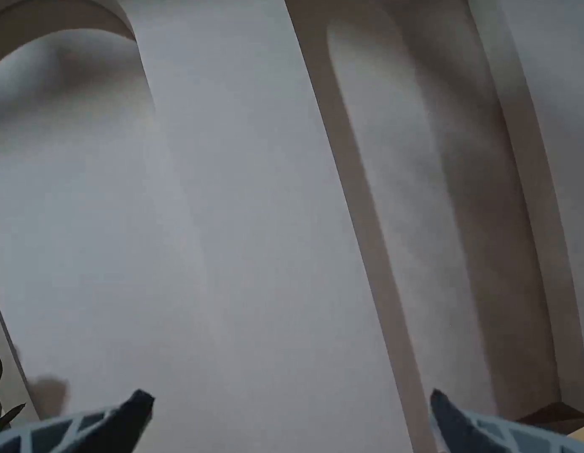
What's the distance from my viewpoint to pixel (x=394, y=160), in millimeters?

1610 millimeters.

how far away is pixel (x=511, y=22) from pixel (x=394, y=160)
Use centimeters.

67.2 centimeters.

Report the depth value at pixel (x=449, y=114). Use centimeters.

165.1 centimeters.

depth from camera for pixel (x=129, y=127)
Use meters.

1.468 meters.

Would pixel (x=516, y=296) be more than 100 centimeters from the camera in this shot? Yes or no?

Yes.

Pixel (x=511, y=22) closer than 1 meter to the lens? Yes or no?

No.

